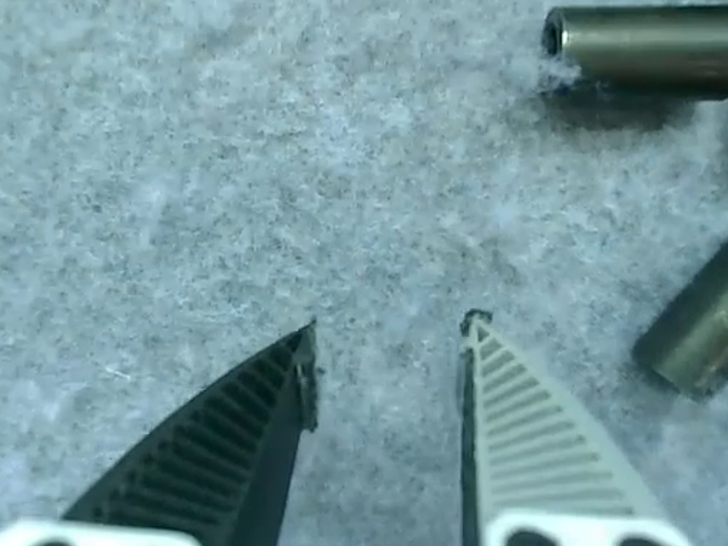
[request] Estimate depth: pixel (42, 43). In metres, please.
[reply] 0.137
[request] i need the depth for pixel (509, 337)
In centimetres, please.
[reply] 14.9
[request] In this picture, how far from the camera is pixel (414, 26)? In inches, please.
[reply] 5.3
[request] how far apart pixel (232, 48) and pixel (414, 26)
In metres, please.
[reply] 0.039
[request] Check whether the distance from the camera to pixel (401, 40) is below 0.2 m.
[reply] Yes
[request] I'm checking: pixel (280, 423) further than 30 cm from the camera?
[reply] No
